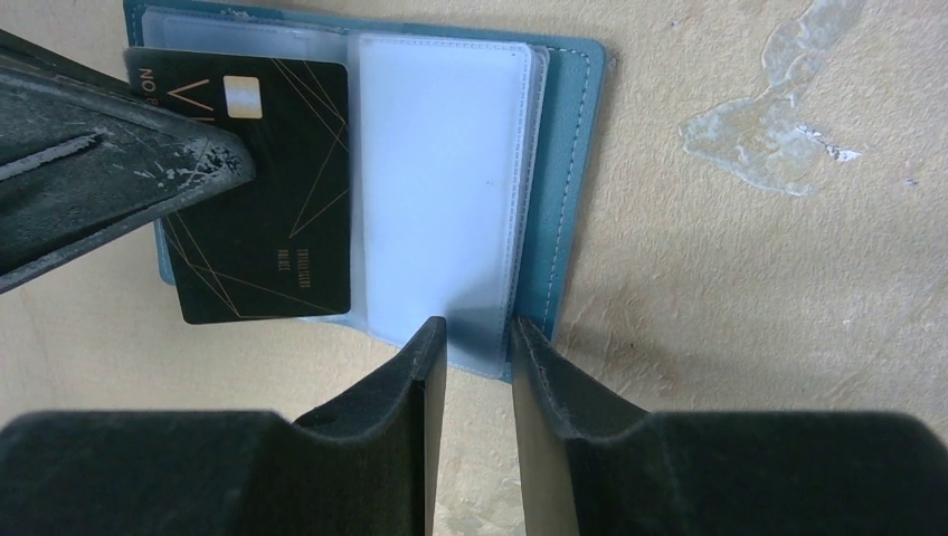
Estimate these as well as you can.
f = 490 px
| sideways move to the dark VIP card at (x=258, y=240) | 68 mm left. |
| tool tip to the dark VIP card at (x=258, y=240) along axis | 21 mm. |
